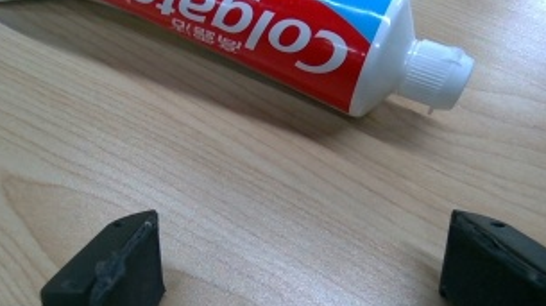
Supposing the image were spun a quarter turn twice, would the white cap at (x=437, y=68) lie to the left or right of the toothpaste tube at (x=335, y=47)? left
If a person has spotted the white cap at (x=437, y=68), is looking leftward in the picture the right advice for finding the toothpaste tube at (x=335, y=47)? yes
